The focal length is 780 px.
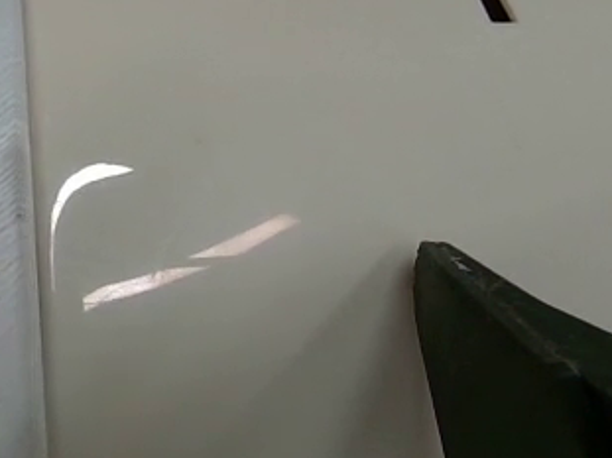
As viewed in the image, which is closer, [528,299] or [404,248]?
[528,299]

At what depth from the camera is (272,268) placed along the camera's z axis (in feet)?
0.47

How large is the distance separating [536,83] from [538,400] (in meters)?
0.10

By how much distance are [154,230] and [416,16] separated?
0.08 m

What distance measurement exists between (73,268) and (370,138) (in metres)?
0.06

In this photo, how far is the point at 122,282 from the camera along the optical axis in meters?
0.14

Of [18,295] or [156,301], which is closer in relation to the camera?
[156,301]

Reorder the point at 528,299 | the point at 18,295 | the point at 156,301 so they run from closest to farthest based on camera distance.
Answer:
1. the point at 528,299
2. the point at 156,301
3. the point at 18,295

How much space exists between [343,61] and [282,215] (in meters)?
0.04

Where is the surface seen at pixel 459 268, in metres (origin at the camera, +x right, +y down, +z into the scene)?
(0.024, 0.006, 0.128)

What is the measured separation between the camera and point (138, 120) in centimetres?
14.2

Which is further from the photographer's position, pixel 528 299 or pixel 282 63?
pixel 282 63

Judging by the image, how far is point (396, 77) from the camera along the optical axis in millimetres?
162

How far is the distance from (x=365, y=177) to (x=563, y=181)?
0.04 m

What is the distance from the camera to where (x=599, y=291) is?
0.552ft

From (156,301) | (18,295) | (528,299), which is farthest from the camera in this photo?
(18,295)

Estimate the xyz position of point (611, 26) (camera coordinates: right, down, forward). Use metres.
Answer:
(0.072, -0.048, 0.187)

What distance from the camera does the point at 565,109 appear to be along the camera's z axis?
173mm

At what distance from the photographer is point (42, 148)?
0.14 m

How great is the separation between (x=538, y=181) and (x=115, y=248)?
8.8 centimetres

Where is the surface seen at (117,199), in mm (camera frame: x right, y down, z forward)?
(-34, -5, 138)

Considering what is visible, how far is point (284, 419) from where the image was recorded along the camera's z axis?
146 millimetres

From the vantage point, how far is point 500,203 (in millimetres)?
162
